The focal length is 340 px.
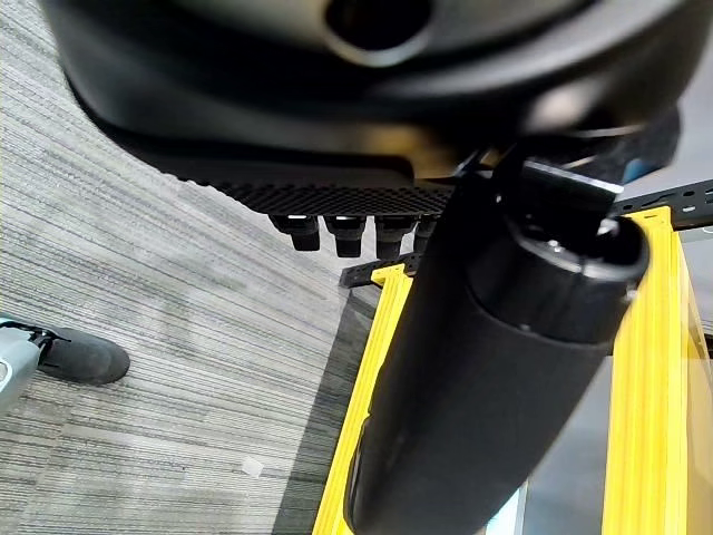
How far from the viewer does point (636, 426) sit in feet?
1.06

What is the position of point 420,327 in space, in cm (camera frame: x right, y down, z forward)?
(1.1, 1.1, 7.8)

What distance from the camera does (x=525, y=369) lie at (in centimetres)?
6.8

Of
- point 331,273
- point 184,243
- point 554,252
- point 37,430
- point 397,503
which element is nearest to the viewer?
point 554,252

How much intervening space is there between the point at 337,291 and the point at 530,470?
2.290ft

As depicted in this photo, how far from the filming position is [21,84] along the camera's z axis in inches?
18.13

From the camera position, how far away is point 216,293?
23.92 inches

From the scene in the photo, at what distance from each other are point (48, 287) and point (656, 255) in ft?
2.55

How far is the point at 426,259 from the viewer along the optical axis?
77 mm

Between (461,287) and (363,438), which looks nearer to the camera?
(461,287)

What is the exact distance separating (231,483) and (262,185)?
0.68 meters

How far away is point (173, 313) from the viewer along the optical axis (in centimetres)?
56.2

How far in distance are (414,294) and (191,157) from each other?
5.3 cm

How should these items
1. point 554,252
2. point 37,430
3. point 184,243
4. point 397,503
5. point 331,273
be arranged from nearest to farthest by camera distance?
1. point 554,252
2. point 397,503
3. point 37,430
4. point 184,243
5. point 331,273

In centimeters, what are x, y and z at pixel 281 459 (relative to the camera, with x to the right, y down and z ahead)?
(-17.7, 34.6, 65.1)

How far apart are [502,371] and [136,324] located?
608 millimetres

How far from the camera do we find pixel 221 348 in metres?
0.60

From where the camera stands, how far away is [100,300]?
502 mm

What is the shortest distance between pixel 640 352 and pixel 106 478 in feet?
2.33

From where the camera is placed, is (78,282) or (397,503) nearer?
(397,503)

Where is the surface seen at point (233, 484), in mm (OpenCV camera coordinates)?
(-245, 358, 592)

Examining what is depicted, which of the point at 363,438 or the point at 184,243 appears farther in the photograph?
the point at 184,243

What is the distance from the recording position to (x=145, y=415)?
524 mm
